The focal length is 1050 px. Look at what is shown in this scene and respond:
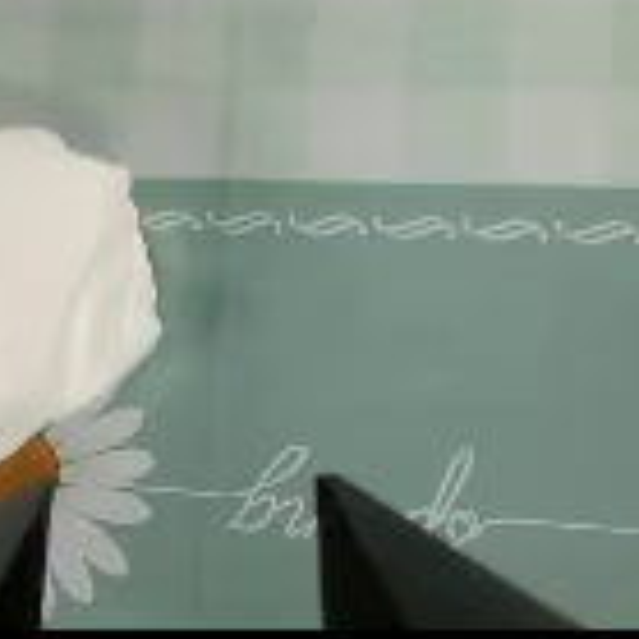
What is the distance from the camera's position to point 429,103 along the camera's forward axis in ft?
1.472

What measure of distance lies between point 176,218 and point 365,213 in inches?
3.18

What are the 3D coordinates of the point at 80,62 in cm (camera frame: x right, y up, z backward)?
(-10.8, 11.7, -46.7)

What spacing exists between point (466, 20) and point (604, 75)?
60mm

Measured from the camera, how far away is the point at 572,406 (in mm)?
427

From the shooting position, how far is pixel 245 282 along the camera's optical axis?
446 millimetres

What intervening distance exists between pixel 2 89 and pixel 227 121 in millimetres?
108

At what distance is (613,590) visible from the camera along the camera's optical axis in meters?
0.416

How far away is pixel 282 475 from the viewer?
17.11 inches

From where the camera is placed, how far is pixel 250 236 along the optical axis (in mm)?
448

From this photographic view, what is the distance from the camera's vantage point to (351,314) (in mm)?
440

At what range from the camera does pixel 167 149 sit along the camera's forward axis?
457mm

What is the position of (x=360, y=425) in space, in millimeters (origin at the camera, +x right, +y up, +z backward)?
(16, -43, -434)

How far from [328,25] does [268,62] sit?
0.098ft

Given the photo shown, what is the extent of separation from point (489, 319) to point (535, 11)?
0.427 ft

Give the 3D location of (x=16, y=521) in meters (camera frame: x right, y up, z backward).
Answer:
(-0.048, -0.032, -0.163)

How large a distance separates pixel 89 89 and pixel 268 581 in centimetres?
22.9

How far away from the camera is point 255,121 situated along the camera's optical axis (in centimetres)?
45.5
